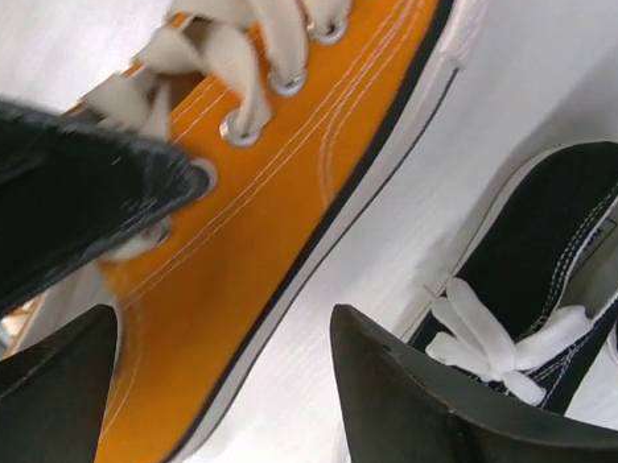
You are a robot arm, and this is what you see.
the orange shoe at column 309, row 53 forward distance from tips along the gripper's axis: 0.037 m.
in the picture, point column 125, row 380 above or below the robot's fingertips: Below.
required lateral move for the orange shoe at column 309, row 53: Right.
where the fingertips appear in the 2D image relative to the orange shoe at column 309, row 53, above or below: Below.
